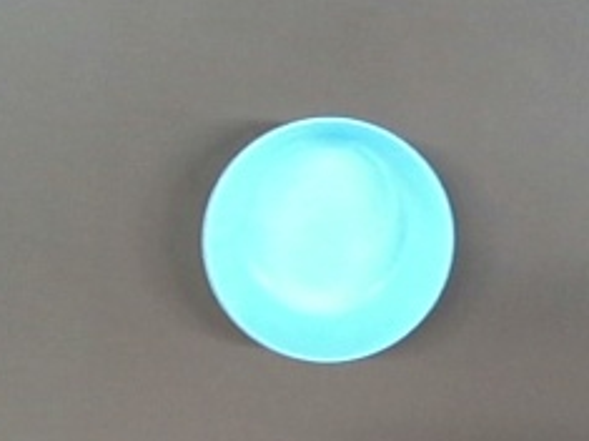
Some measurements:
[INFO] true width of the small bright circle (meters): 0.124
